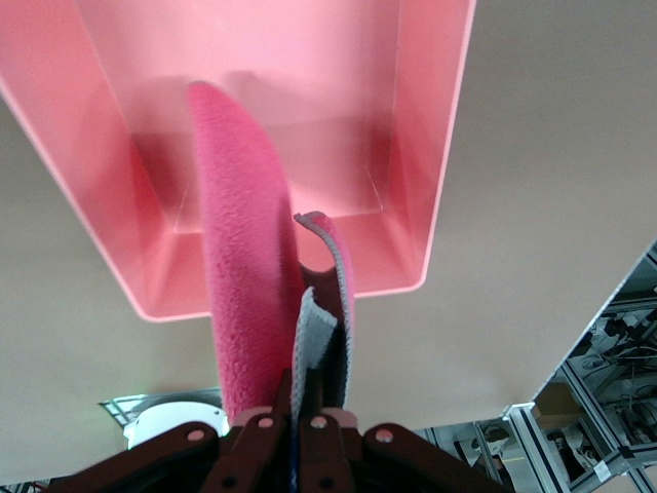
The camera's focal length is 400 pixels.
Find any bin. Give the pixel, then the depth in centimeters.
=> <430, 184>, 28.4 cm
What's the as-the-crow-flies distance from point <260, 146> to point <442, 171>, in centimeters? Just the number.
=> 12.0
